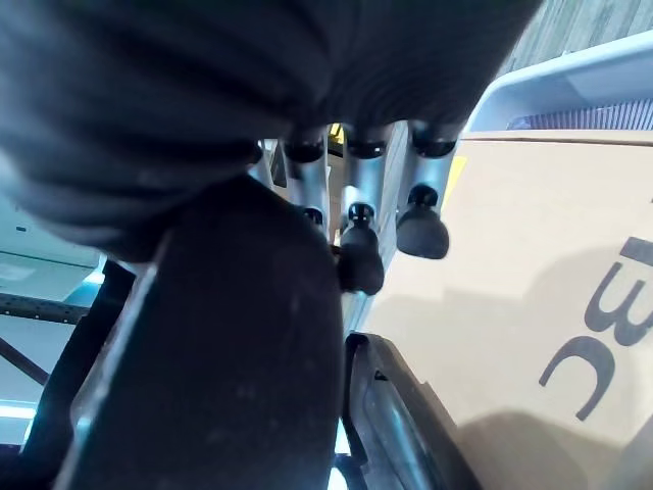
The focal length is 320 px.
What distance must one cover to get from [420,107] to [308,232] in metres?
0.046

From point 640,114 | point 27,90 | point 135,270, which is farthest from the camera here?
point 640,114

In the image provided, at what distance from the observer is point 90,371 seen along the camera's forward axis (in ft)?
0.514

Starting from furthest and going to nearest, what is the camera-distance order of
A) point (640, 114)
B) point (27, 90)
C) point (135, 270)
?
point (640, 114) → point (135, 270) → point (27, 90)

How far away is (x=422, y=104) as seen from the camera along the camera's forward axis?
0.269 ft

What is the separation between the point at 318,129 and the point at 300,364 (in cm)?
7.2

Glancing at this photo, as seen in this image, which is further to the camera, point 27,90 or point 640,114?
point 640,114

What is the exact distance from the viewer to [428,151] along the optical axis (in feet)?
0.364

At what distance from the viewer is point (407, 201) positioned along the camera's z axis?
0.129m

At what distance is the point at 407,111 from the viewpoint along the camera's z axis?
0.276ft

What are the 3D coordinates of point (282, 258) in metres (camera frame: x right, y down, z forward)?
(-0.005, -0.001, 0.064)

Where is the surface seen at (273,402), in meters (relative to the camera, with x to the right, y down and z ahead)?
(-0.006, 0.026, 0.061)

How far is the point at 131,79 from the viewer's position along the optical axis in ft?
0.140

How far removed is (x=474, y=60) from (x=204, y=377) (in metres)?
0.083

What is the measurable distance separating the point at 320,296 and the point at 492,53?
0.062 metres

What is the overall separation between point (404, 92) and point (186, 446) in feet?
0.280

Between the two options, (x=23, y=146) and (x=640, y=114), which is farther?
(x=640, y=114)

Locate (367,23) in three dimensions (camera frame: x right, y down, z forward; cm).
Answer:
(1.0, -4.1, 5.6)

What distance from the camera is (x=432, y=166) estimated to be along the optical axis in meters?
0.115

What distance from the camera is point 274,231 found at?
2.56 inches

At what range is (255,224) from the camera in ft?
0.210

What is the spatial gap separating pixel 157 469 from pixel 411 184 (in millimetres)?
116
